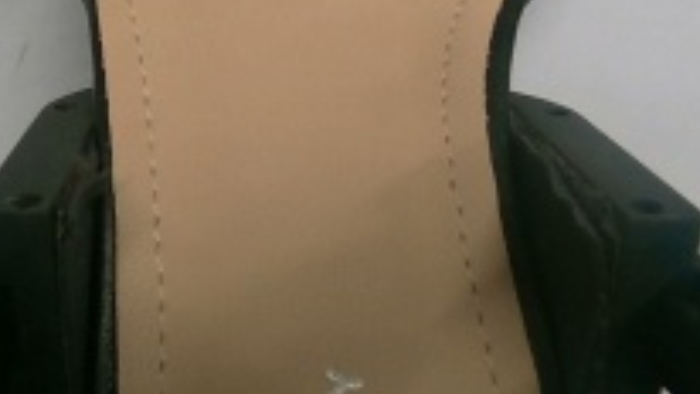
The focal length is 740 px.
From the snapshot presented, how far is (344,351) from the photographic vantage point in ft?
0.266

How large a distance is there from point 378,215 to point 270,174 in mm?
13

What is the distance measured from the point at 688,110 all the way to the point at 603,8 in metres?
0.028

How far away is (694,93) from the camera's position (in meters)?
0.162

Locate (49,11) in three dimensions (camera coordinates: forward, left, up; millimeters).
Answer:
(124, 54, 33)

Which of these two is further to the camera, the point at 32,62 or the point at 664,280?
the point at 32,62

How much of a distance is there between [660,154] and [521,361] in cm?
9.2

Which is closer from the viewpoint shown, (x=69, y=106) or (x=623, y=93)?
(x=69, y=106)

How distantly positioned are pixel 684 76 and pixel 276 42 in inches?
4.31

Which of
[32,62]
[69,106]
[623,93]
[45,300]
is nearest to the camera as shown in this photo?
[45,300]

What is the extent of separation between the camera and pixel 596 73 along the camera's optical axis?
0.511ft

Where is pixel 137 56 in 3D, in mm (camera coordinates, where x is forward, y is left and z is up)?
(83, 25, 16)

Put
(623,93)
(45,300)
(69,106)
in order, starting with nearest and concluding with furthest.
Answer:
(45,300), (69,106), (623,93)

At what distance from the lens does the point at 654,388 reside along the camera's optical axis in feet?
0.263

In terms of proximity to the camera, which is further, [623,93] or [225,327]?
[623,93]

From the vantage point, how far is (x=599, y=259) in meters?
0.077

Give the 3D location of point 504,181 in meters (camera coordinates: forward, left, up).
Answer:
(0.090, -0.018, 0.002)

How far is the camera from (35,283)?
70 mm

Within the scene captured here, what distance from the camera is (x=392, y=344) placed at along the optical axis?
3.23 inches

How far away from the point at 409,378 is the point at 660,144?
101 millimetres

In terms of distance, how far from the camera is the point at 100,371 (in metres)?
0.077

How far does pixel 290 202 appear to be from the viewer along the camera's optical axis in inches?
3.27

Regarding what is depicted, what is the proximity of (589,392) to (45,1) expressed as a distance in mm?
105
